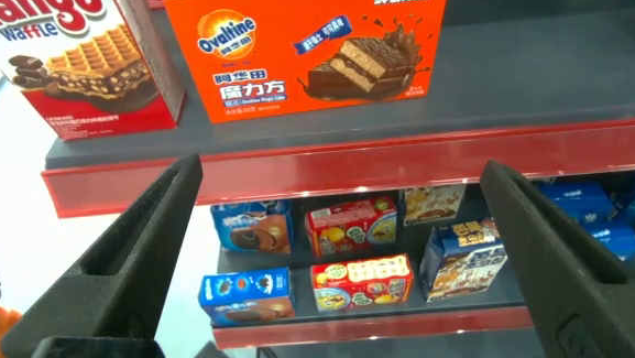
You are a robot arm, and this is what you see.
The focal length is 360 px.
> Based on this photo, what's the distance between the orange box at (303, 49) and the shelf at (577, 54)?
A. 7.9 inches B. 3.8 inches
A
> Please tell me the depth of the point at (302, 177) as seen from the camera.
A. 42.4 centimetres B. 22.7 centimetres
B
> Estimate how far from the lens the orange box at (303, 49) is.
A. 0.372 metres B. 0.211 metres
B
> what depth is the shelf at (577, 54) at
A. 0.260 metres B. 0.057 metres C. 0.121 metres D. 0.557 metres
A
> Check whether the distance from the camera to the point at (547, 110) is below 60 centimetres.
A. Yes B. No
A
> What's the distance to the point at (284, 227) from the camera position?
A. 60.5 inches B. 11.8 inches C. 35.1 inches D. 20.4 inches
D
